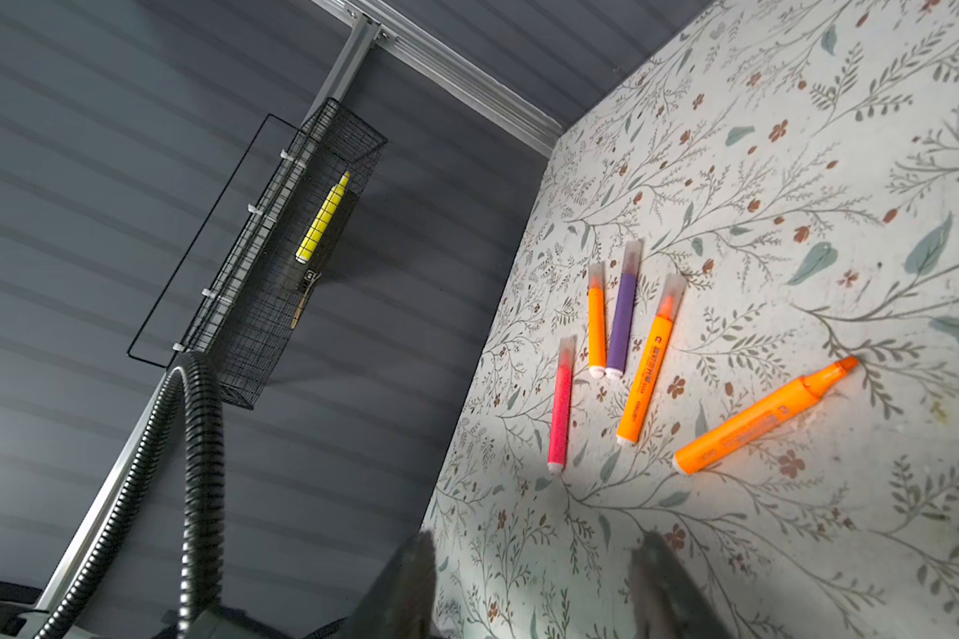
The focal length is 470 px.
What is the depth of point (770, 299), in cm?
30.7
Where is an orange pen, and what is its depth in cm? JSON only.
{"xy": [796, 397], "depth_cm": 25.2}
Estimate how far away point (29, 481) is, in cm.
55.8
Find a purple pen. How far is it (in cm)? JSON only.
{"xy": [618, 347], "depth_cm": 41.9}
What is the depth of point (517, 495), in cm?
49.0
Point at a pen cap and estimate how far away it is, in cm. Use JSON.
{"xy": [637, 244], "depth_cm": 46.6}
